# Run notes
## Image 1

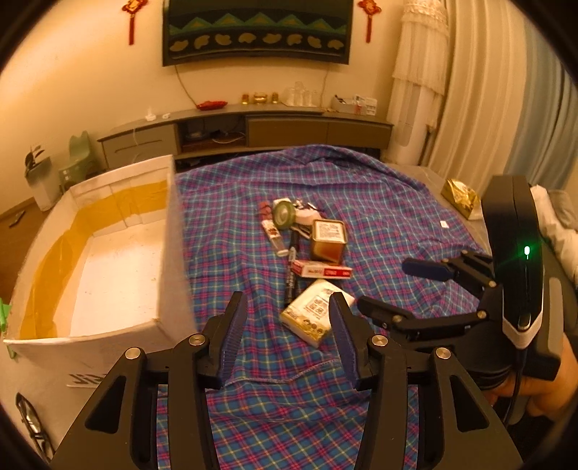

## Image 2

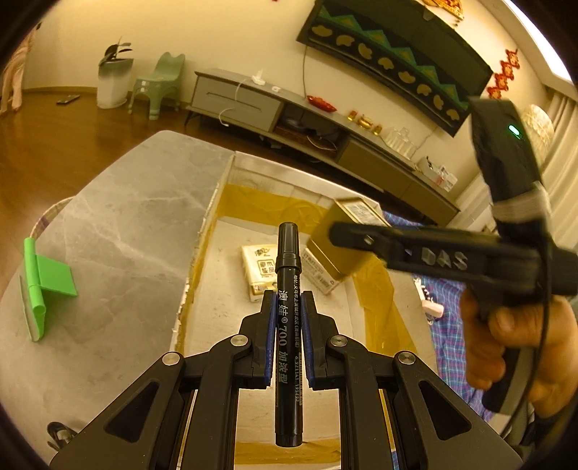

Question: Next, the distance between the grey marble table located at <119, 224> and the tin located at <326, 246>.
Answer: 28.2 centimeters

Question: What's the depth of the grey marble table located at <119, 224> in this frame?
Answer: 25.5 centimeters

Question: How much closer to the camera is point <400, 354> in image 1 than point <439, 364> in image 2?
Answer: 23.5 centimeters

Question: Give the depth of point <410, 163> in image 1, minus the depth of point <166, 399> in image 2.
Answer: 163.7 centimeters

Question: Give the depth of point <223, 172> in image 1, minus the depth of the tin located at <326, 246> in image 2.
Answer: 31.1 centimeters

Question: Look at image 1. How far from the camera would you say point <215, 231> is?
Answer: 35.2 centimeters

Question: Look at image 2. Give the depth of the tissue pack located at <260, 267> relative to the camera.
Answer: 27.5 centimeters

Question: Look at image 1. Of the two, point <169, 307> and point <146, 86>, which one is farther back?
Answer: point <146, 86>

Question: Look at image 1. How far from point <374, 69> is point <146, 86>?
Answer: 190.7 centimeters

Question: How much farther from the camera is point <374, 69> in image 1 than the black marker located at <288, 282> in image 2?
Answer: 131.2 centimeters

